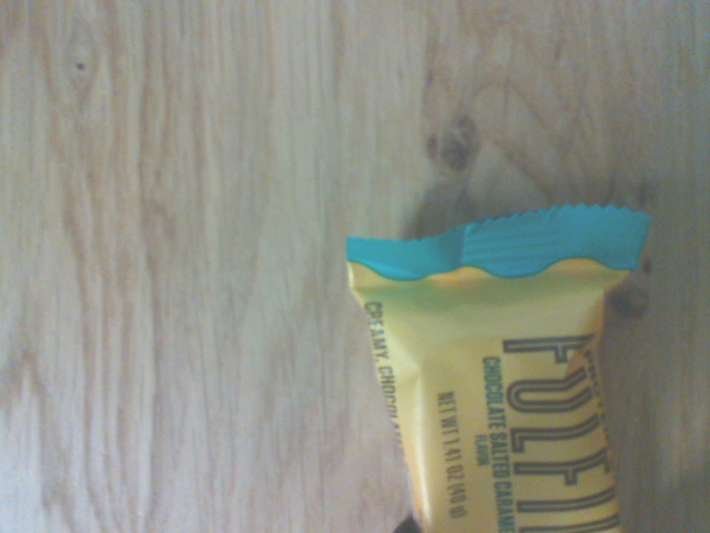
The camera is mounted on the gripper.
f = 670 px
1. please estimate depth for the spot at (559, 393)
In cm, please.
around 11.3 centimetres
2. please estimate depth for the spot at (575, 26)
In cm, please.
around 14.3 centimetres
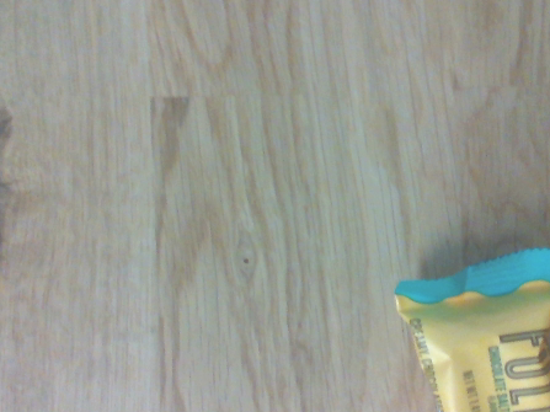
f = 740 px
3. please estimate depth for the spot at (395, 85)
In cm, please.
around 25.0 centimetres
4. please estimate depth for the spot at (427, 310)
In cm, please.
around 22.9 centimetres
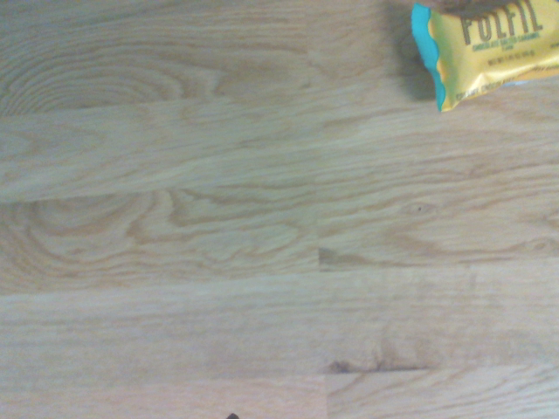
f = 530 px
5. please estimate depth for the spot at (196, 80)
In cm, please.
around 30.3 centimetres
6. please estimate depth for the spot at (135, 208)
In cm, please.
around 29.5 centimetres
